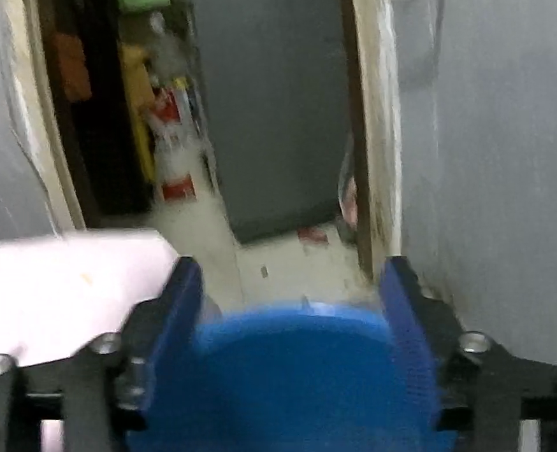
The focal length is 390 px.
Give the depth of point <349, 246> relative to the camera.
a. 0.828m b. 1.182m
b. 1.182m
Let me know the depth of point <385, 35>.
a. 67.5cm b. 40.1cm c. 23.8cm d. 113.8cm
a. 67.5cm
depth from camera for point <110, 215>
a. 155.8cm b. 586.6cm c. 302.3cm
a. 155.8cm
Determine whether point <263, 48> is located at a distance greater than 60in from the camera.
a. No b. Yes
a. No
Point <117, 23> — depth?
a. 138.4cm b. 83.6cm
a. 138.4cm
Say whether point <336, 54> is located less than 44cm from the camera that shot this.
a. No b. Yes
a. No
